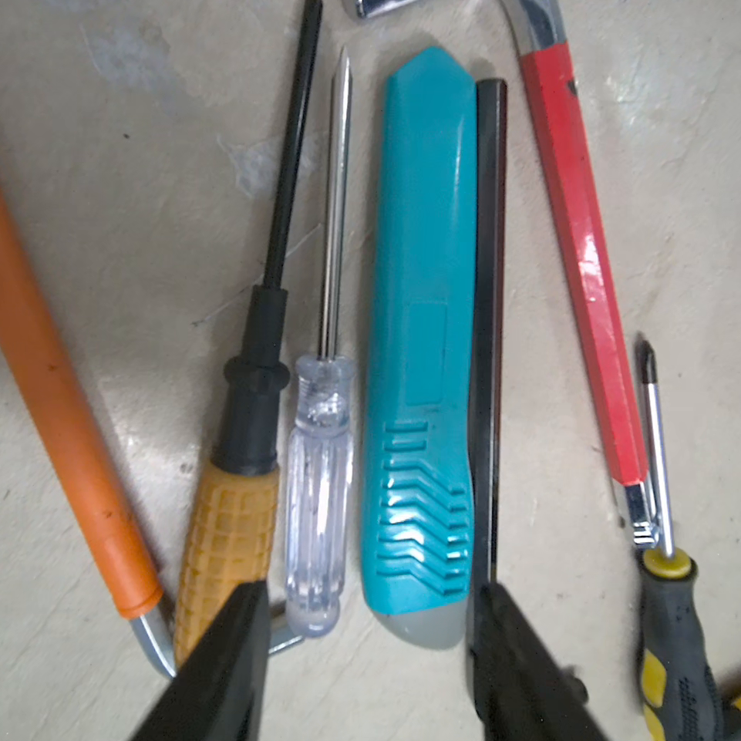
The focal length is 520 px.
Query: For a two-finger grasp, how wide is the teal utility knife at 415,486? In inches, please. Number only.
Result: 1.1
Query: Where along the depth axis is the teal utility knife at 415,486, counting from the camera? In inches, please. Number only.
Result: 5.6
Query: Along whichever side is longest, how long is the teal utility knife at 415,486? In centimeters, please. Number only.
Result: 15.2
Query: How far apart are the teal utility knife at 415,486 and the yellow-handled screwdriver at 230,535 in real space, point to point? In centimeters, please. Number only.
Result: 4.9
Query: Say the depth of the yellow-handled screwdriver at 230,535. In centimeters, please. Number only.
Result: 12.4
